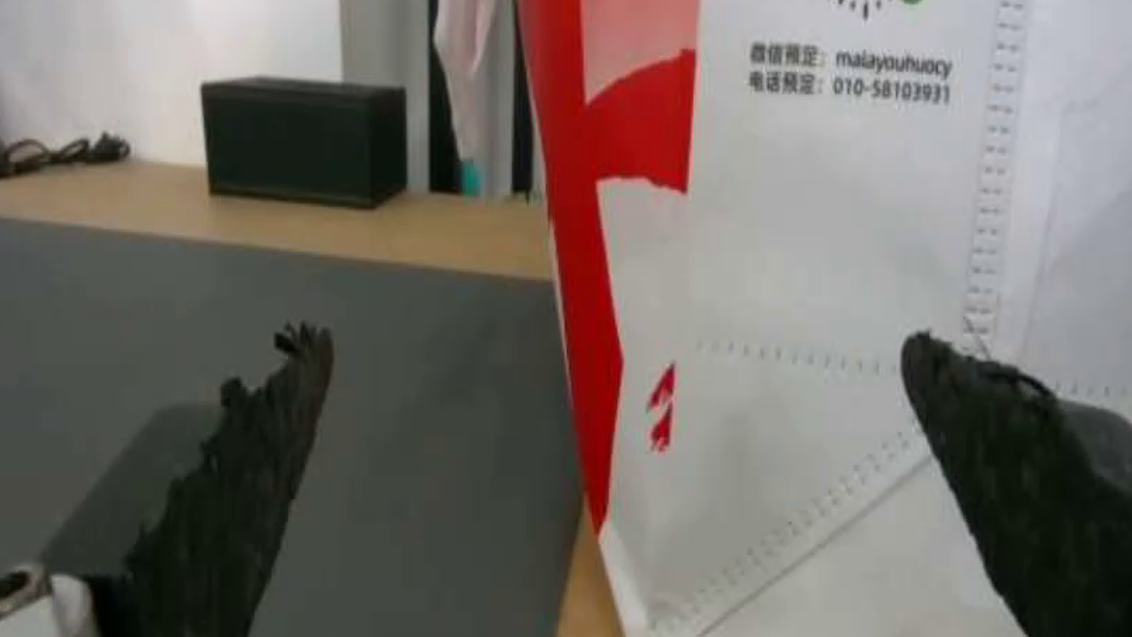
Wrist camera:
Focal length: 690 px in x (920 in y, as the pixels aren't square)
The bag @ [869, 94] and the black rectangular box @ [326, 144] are 68 cm apart.
